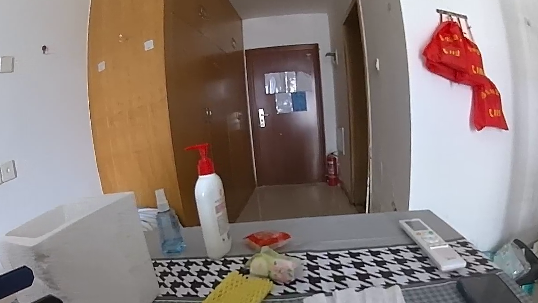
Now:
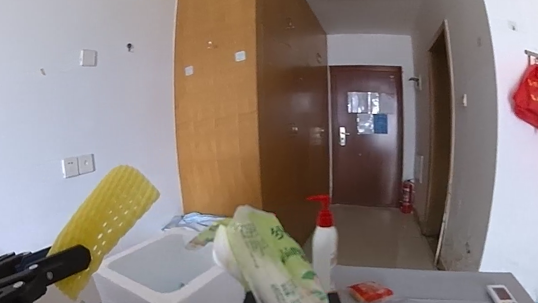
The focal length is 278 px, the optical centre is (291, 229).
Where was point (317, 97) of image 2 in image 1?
[234, 82]
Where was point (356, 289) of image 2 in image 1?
[251, 238]
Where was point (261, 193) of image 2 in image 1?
[177, 179]
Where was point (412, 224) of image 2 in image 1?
[340, 196]
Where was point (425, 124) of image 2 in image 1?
[344, 96]
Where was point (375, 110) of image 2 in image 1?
[293, 89]
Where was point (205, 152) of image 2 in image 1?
[121, 145]
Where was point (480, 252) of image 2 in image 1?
[406, 208]
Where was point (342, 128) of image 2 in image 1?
[260, 110]
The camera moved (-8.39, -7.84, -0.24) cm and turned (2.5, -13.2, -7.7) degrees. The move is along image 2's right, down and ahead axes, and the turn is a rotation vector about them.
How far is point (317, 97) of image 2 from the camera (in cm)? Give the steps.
Same point in image 1: (234, 82)
Lens distortion: too large to triangulate
Depth ≈ 289.4 cm
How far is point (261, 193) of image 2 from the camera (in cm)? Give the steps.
Same point in image 1: (177, 179)
Lens distortion: too large to triangulate
Depth ≈ 160.2 cm
